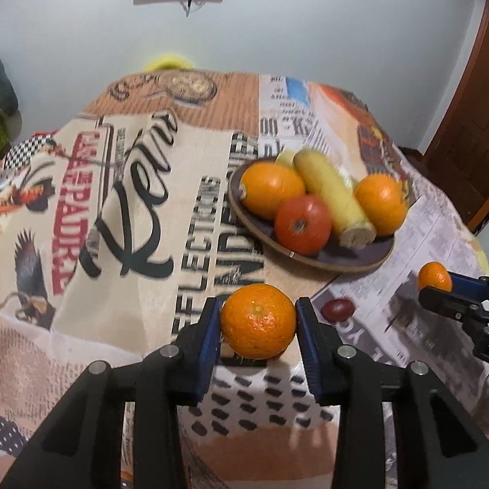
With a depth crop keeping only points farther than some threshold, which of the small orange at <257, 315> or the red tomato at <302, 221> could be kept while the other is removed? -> the red tomato
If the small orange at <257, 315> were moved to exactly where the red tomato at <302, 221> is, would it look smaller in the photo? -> yes
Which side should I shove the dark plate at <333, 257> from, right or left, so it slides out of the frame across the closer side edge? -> left
